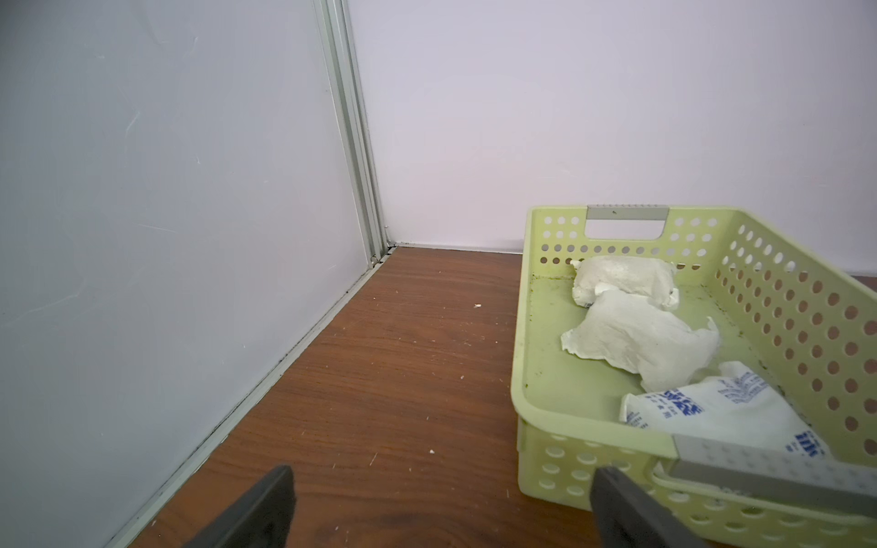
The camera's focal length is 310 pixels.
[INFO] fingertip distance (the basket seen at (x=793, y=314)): 32 cm.
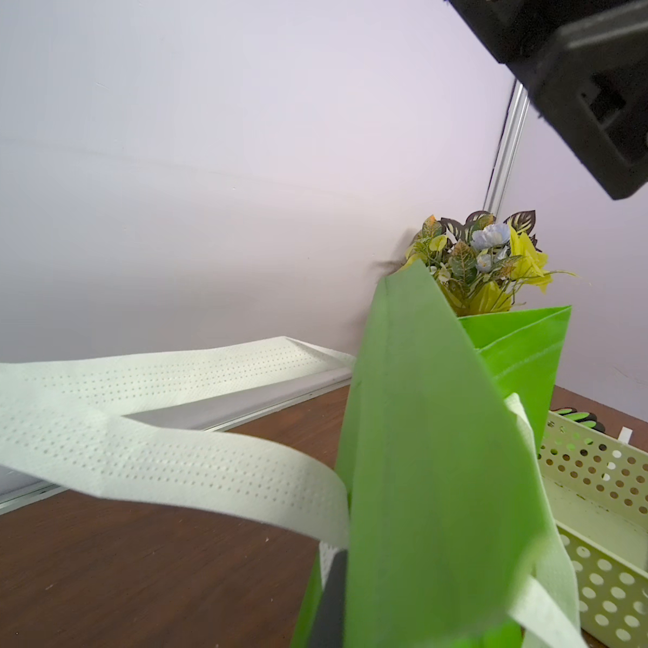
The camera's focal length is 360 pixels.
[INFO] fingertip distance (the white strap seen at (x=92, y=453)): 7 cm.
